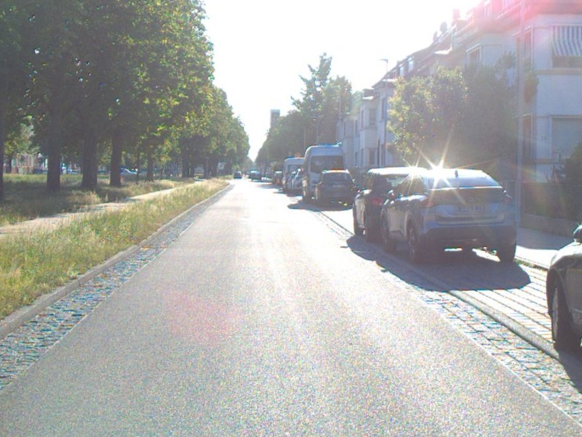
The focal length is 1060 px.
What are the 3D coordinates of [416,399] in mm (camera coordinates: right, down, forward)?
(851, 1172, 7290)

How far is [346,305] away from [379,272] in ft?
14.9

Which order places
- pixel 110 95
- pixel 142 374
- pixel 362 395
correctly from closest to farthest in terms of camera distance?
pixel 362 395 → pixel 142 374 → pixel 110 95

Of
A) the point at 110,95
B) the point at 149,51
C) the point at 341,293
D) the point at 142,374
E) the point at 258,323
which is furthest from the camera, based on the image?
the point at 110,95

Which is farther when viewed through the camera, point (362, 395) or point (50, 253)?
point (50, 253)

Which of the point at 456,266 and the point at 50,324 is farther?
the point at 456,266

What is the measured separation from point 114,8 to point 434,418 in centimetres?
2860

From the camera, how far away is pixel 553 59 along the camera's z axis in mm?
37690

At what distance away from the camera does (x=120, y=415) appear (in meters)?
6.80

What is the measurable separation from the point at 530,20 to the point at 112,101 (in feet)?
69.1

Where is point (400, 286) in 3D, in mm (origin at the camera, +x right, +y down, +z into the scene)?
(1487, 878, 14353)

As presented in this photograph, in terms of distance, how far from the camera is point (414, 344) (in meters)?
9.48

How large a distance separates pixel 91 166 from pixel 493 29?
21608 millimetres

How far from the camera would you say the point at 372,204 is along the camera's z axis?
23481 millimetres

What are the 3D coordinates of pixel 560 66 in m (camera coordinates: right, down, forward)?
(9.62, -5.18, 37.79)

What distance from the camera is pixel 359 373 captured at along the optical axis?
8164 mm

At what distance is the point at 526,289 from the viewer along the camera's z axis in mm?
13936

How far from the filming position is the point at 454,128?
36957mm

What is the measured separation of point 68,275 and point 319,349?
19.0ft

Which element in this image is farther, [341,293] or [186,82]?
[186,82]

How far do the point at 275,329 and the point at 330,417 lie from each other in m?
3.53

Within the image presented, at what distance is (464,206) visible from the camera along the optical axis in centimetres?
1778

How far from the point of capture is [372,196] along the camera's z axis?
23588mm
